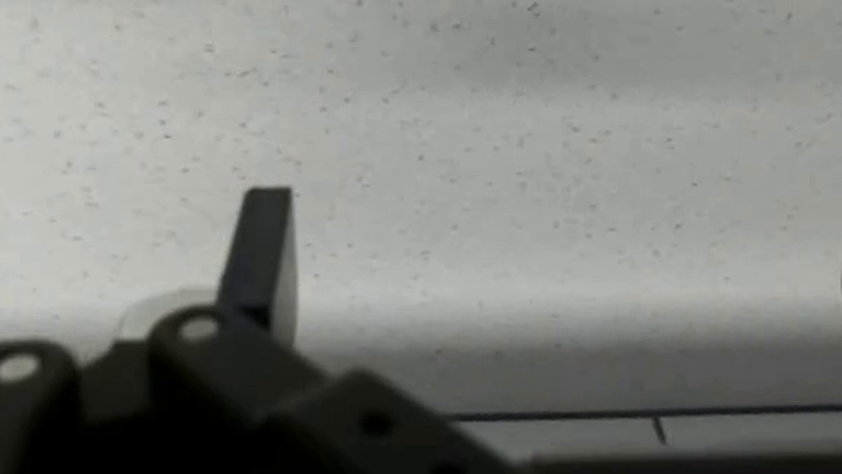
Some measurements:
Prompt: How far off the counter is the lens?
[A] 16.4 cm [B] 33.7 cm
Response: [B]

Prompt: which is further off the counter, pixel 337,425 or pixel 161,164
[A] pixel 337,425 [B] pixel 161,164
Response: [A]

